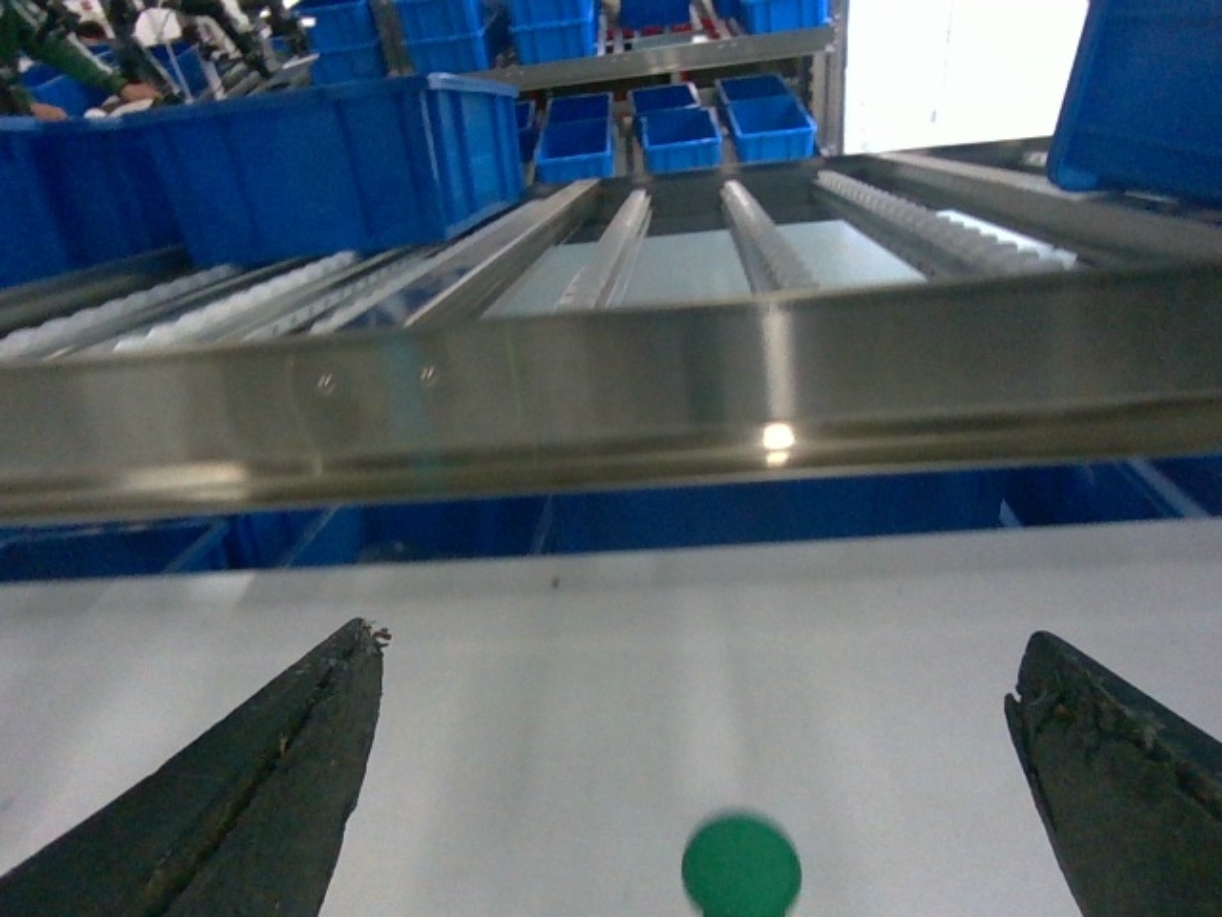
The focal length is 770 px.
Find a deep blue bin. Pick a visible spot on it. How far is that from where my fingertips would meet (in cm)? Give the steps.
Where the fingertips would meet: at (692, 648), depth ≈ 10.1 cm
Deep blue bin: at (384, 163), depth ≈ 84.3 cm
Ahead = object depth - fingertip depth = 84.3 - 10.1 = 74.2 cm
Right of the fingertips ≈ -27.3 cm
Down from the fingertips ≈ -36.9 cm
Distance = sqrt(ahead^2 + right^2 + down^2) = sqrt(74.2^2 + (-27.3)^2 + (-36.9)^2) = 87.2 cm
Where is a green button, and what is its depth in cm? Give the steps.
Pixel: (739, 864)
Opposite edges: (682, 865), (799, 865)
Size in the image = 799 - 682 = 117 px
True size ≈ 3.9 cm
Distance = focal length * true size / size in the image = 770 * 3.9 / 117 = 25.7 cm
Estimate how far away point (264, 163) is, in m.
0.85
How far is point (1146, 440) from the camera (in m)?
0.39
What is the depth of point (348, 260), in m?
0.85
